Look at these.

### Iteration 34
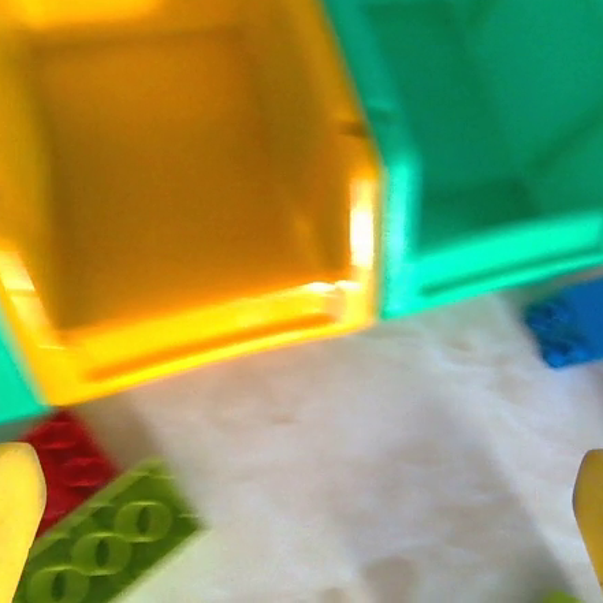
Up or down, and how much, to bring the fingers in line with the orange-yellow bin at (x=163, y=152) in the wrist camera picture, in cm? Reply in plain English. The vertical component of the orange-yellow bin at (x=163, y=152)'s offset from the gripper axis, in the wrist image, is 1.7cm up.
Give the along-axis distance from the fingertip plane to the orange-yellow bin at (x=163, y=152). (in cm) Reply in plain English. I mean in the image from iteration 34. Looking down the gripper's axis, the fingertips are behind the orange-yellow bin at (x=163, y=152) by 17.3cm.

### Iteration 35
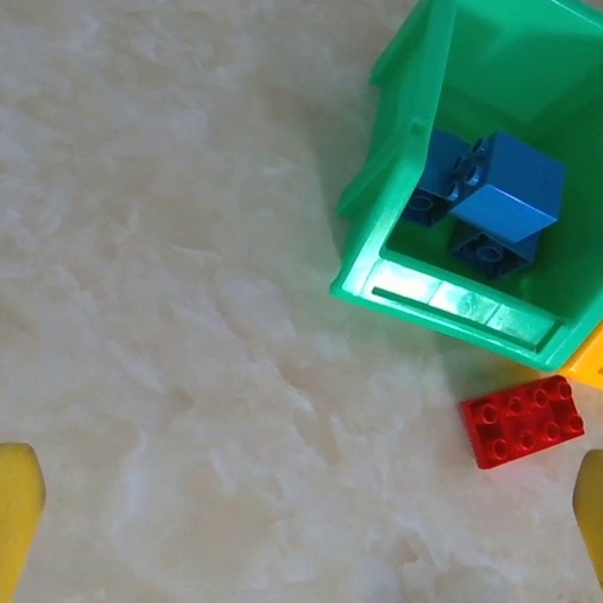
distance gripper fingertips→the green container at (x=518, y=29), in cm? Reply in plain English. The distance from the fingertips to the green container at (x=518, y=29) is 27.4cm.

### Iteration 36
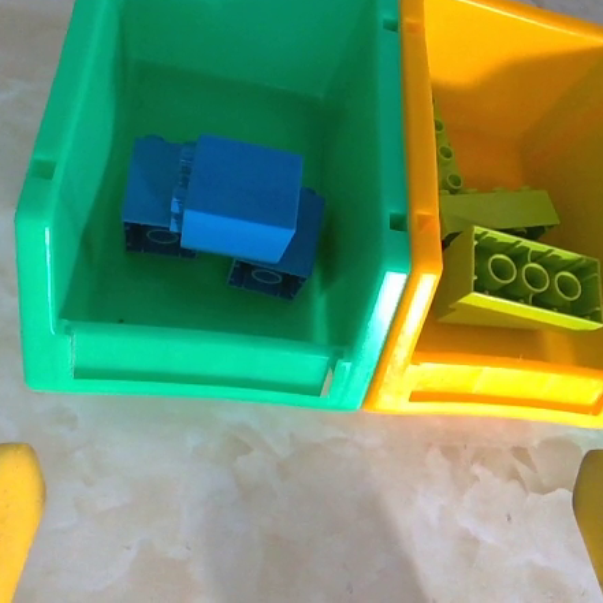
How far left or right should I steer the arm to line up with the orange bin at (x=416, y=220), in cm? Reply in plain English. Seen from the wrist camera, the orange bin at (x=416, y=220) is offset from the fingertips by 3.6cm to the right.
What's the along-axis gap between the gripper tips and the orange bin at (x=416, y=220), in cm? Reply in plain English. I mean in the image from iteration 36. Projected onto the approach axis, the distance from the fingertips to the orange bin at (x=416, y=220) comes to 10.4cm.
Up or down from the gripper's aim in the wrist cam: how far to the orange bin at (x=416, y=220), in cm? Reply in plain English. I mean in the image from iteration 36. The tool-frame vertical offset from the gripper line to the orange bin at (x=416, y=220) comes out to 1.0cm up.
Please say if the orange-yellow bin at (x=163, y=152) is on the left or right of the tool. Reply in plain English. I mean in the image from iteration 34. With the gripper as reference, the orange-yellow bin at (x=163, y=152) sits to the left.
